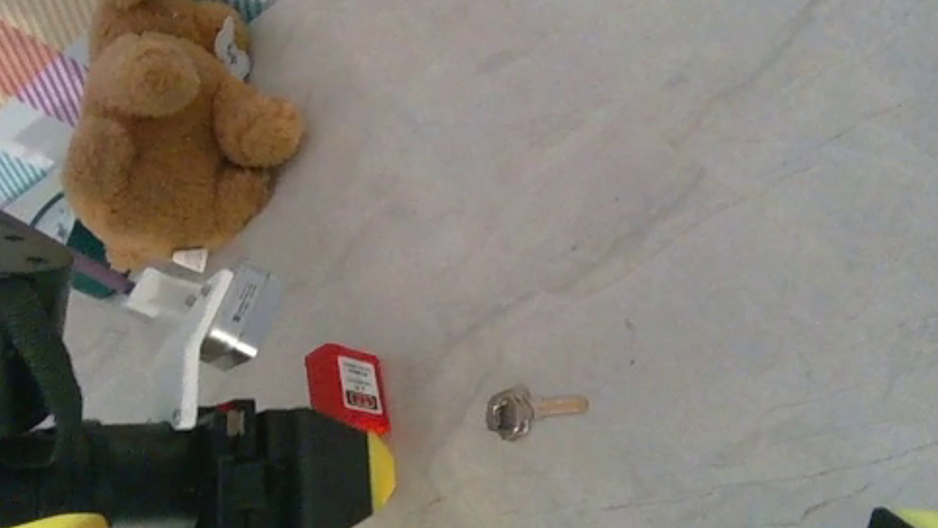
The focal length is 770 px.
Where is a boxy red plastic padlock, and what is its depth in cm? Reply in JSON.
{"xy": [344, 377], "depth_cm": 40.2}
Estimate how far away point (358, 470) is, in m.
0.324
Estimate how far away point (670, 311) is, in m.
0.334
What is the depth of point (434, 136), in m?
0.461
